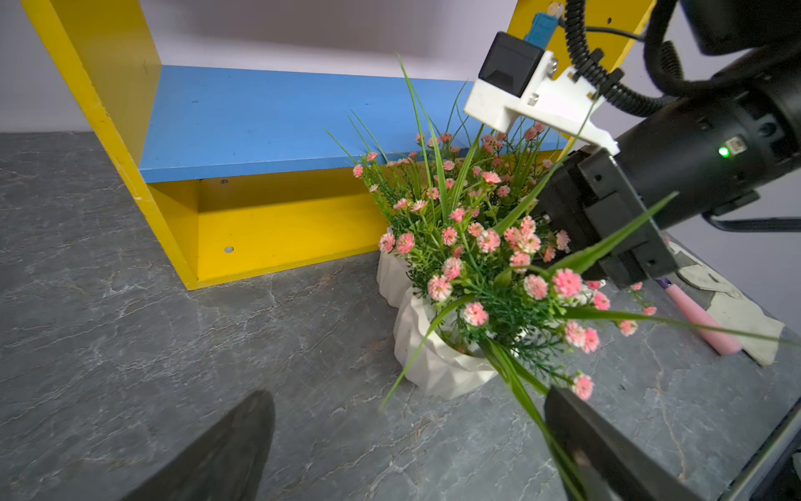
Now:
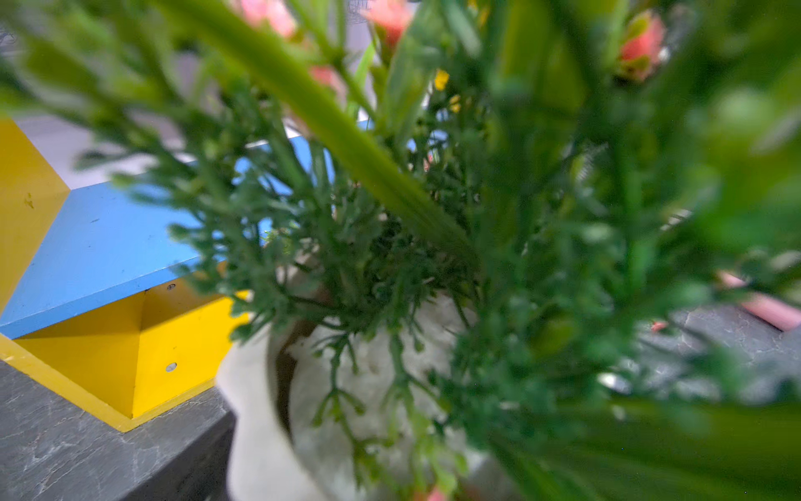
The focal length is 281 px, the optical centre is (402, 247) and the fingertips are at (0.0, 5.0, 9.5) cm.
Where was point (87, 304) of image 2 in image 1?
[201, 173]
